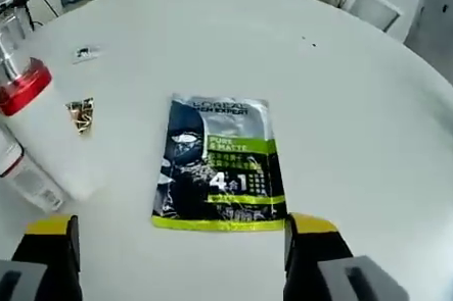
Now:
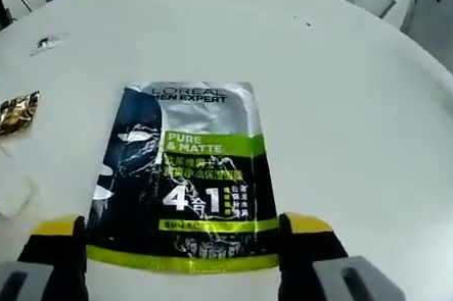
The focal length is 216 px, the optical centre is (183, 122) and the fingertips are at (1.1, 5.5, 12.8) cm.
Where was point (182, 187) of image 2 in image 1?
[221, 173]
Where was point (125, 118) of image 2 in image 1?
[175, 125]
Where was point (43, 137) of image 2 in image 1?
[104, 137]
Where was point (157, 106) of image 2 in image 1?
[199, 116]
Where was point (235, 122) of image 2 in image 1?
[255, 130]
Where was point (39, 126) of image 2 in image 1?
[97, 128]
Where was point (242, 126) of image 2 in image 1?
[260, 132]
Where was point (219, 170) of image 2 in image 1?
[245, 163]
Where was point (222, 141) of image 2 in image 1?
[247, 142]
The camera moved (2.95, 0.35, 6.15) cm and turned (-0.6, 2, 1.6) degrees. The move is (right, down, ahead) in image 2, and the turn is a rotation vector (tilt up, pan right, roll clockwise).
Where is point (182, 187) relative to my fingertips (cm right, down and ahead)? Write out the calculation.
Same point in image 1: (221, 173)
Lens distortion: small
Without the rotation = (221, 173) rotated by (0.6, -2, -1.6) degrees = (215, 169)
Parallax in x = 215 - 182 = 33 px
Pixels from centre = 215 - 183 = 32 px
Depth = (focal length * move right - pixels from centre * move ahead) / parallax = (216 * 2.95 - 32 * 6.15) / 33 = (637.2 - 196.8) / 33 = 440.4 / 33 = 13.3 cm
Right of the camera: about -0.1 cm
Down from the camera: about 4.2 cm
Offset = (right, down, depth) - fingertips = (-0.1, 4.2, 13.3) - (1.1, 5.5, 12.8) = (-1.2, -1.3, 0.5) cm
Between the fingers? maybe
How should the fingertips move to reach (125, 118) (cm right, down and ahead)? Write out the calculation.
Same point in image 1: (175, 125)
Lens distortion: small
Without the rotation = (175, 125) rotated by (0.6, -2, -1.6) degrees = (167, 123)
Parallax in x = 167 - 125 = 42 px
Pixels from centre = 167 - 183 = -16 px
Depth = (focal length * move right - pixels from centre * move ahead) / parallax = (216 * 2.95 - (-16) * 6.15) / 42 = (637.2 - (-98.4)) / 42 = 735.6 / 42 = 17.5 cm
Right of the camera = (x - centre x) * depth / focal length = (125 - 183) * 17.5 / 216 = -4.7 cm
Down from the camera = (y - centre y) * depth / focal length = (118 - 122) * 17.5 / 216 = -0.3 cm
Offset = (right, down, depth) - fingertips = (-4.7, -0.3, 17.5) - (1.1, 5.5, 12.8) = (-5.8, -5.8, 4.7) cm
Between the fingers? no
